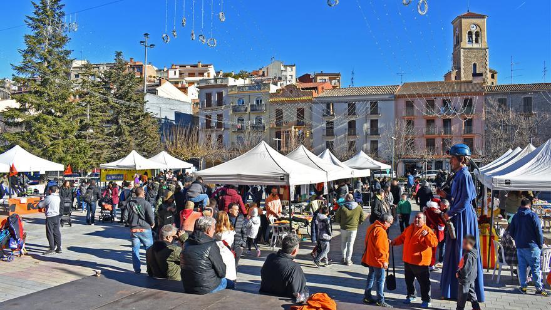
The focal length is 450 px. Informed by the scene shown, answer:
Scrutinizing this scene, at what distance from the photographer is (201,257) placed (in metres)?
5.78

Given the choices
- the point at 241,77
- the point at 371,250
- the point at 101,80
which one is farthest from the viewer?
the point at 241,77

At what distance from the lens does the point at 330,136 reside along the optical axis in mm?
49875

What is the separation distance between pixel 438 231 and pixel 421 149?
40659mm

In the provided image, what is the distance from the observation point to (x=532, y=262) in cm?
702

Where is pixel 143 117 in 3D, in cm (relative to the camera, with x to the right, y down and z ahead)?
(-1240, -352, 4219)

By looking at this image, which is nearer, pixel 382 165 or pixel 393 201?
pixel 393 201

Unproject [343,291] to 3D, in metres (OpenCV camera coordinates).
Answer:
(1.09, 2.19, 7.23)

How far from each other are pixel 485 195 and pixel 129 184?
1242cm

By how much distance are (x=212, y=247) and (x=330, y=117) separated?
44432 mm

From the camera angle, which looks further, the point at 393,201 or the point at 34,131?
the point at 34,131

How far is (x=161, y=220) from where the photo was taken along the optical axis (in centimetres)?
977

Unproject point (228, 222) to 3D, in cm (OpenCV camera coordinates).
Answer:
(-80, 116, 775)

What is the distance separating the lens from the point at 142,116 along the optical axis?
42125mm

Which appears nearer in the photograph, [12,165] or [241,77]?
[12,165]

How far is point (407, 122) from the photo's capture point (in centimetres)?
4741

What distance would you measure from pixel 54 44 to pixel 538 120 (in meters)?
42.2

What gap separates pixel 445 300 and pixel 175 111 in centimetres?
5098

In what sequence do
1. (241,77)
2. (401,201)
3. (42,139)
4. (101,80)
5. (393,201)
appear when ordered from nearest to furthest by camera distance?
(401,201) → (393,201) → (42,139) → (101,80) → (241,77)

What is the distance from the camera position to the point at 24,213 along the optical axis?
17406 millimetres

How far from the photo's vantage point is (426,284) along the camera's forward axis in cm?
624

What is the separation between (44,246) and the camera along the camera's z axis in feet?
36.2

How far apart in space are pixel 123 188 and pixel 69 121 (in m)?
19.2
